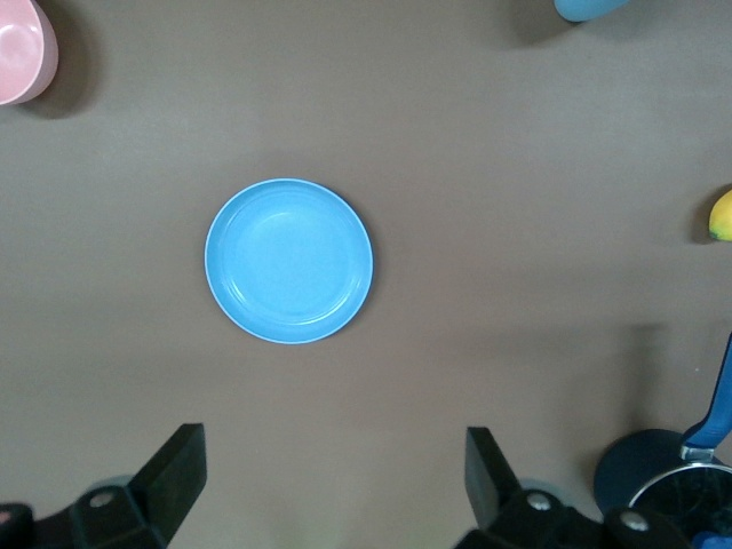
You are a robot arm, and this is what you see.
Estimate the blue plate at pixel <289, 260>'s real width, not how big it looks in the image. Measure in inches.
about 8.0 in
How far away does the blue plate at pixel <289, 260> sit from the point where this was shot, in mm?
about 542 mm
